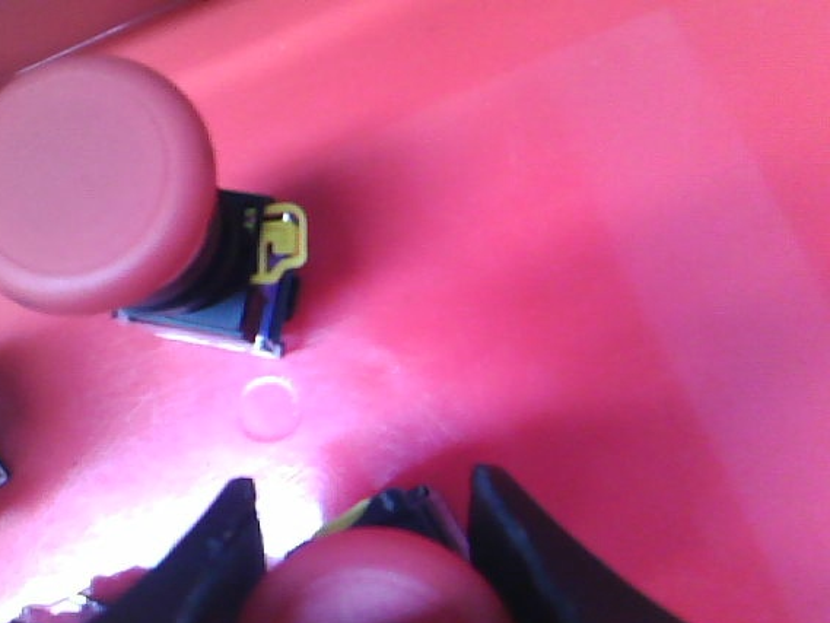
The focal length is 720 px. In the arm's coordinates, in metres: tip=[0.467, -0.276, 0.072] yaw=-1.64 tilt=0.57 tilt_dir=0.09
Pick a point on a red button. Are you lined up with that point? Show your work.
Red button: pixel (378, 613)
Spot straight below the gripper: (377, 530)
Gap right in the picture: about 0.003 m
Gap up in the picture: about -0.007 m
Picture right, in the arm's axes = (cos(yaw), sin(yaw)) = (cos(-1.64), sin(-1.64)) = (-0.069, -0.998)
Picture up, in the arm's axes = (-sin(yaw), cos(yaw)) = (0.998, -0.069)
Move = gap right * picture right + gap up * picture up = 0.003 * (-0.069, -0.998) + (-0.007) * (0.998, -0.069) = (-0.007, -0.003) m
Target = tip + move = (0.467, -0.276) + (-0.007, -0.003) = (0.460, -0.279) m
Length of the move = sqrt((-0.007)^2 + (-0.003)^2) = 0.008 m
Lined up (within 0.02 m)? 0.008 < 0.02, so yes
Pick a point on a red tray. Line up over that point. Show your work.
Red tray: pixel (595, 219)
Spot straight below the gripper: (377, 530)
Gap right in the picture: about 0.048 m
Gap up in the picture: about 0.065 m
Picture right, in the arm's axes = (cos(yaw), sin(yaw)) = (cos(-1.64), sin(-1.64)) = (-0.069, -0.998)
Picture up, in the arm's axes = (-sin(yaw), cos(yaw)) = (0.998, -0.069)
Move = gap right * picture right + gap up * picture up = 0.048 * (-0.069, -0.998) + 0.065 * (0.998, -0.069) = (0.062, -0.052) m
Target = tip + move = (0.467, -0.276) + (0.062, -0.052) = (0.529, -0.328) m
Length of the move = sqrt(0.062^2 + (-0.052)^2) = 0.081 m
Lined up to begin with (within 0.02 m)? 0.081 >= 0.02, so no
